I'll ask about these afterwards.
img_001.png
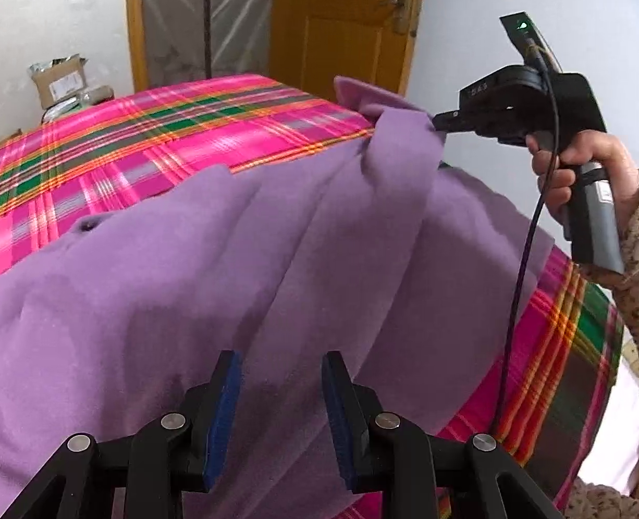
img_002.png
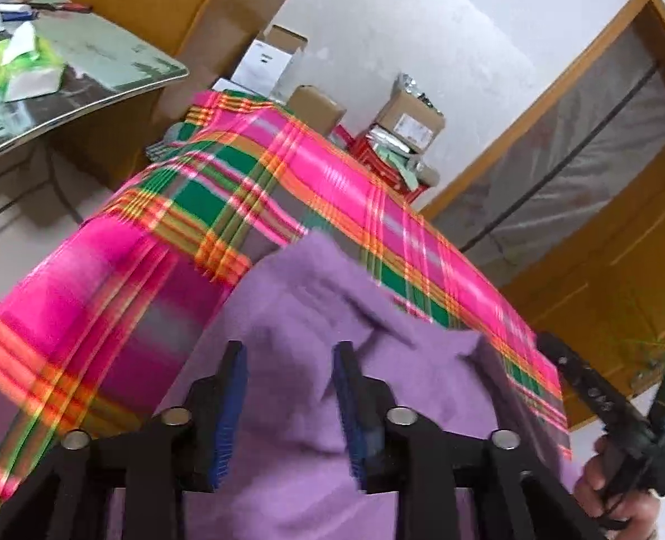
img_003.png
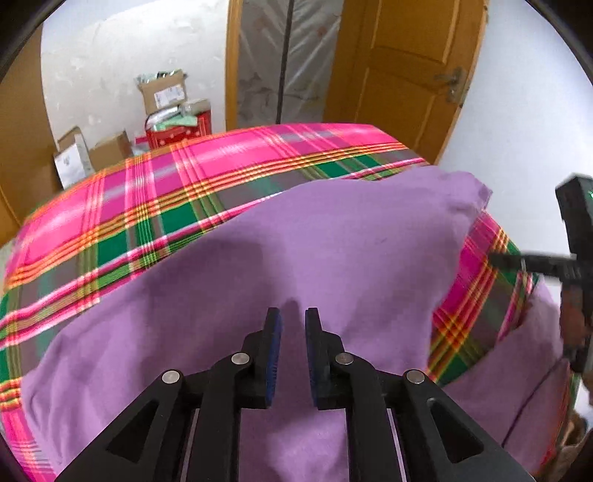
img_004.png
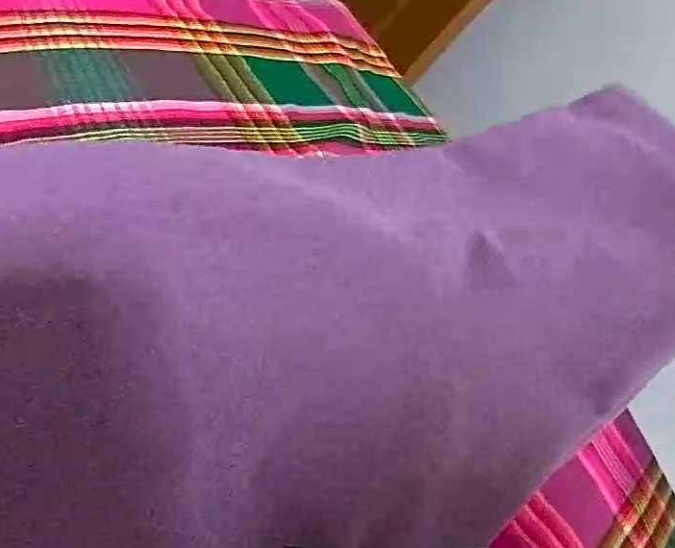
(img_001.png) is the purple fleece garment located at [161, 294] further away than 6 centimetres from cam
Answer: yes
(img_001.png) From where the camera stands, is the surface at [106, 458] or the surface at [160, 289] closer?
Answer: the surface at [106, 458]
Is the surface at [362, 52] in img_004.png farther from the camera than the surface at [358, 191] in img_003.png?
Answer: yes
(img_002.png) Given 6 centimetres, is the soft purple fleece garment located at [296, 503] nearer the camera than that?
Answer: no
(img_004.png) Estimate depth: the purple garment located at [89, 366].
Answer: 10.7 centimetres
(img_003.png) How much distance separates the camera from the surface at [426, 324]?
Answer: 14.8 centimetres
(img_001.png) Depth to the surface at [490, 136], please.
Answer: 27.8 centimetres
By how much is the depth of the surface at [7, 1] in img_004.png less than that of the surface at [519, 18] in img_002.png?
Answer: 67.2 centimetres
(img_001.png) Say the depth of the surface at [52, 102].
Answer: 77.8 centimetres
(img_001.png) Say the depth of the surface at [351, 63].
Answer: 114.0 centimetres
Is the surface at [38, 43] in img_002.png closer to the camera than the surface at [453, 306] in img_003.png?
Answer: no
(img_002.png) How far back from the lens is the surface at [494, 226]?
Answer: 171.0 centimetres
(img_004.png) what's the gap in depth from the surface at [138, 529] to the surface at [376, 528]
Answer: 2.7 centimetres
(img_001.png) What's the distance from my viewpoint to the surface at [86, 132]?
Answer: 34.8 centimetres
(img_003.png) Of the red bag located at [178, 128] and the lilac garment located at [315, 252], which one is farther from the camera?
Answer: the red bag
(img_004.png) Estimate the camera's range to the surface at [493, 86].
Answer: 126.3 centimetres
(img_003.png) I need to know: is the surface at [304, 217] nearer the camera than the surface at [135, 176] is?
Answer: yes
